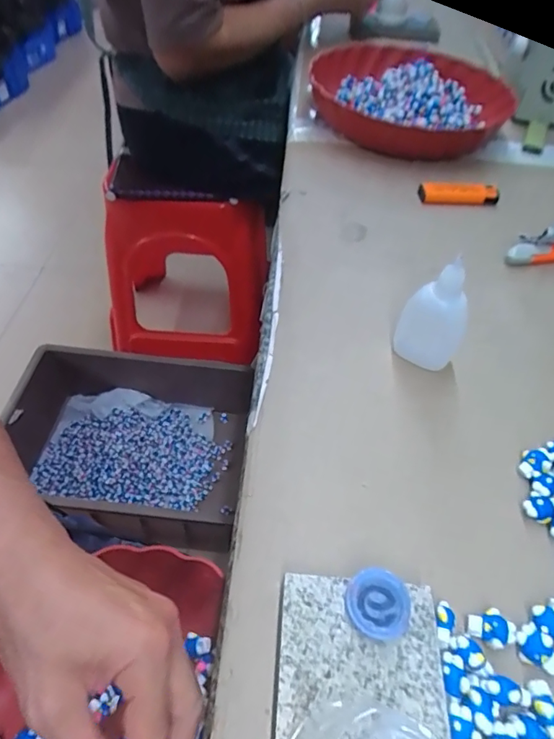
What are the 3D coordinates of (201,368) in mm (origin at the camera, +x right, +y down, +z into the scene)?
(-169, -2, 1084)

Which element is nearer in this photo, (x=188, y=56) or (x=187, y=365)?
(x=188, y=56)

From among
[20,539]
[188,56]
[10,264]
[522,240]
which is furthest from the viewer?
[10,264]

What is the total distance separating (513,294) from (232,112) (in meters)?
0.631

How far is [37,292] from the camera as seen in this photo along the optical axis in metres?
1.847

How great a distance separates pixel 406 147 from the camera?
50.6 centimetres

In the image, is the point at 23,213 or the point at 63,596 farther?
the point at 23,213

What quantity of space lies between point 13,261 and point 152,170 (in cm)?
118.8

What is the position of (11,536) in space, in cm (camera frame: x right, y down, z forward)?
(-12.8, 8.0, 23.4)

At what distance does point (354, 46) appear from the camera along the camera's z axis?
2.310 ft

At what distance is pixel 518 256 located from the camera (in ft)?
1.486

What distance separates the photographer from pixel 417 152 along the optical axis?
20.93 inches

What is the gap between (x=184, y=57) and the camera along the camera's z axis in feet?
2.124

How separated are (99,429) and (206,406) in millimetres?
239

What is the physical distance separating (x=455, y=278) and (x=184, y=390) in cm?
90.1

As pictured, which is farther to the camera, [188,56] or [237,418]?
[237,418]

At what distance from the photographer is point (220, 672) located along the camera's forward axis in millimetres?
231

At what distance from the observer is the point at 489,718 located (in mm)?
216

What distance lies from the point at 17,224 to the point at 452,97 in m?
1.743

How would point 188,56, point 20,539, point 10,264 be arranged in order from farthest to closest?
1. point 10,264
2. point 188,56
3. point 20,539

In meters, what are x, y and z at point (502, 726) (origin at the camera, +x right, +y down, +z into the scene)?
(0.099, 0.157, 0.215)

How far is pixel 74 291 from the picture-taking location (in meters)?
1.871

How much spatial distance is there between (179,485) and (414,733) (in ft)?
3.013
